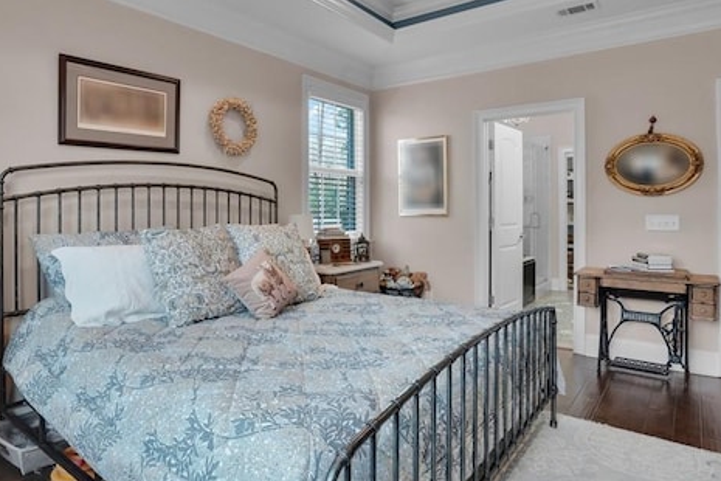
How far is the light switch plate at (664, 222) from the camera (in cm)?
382.0
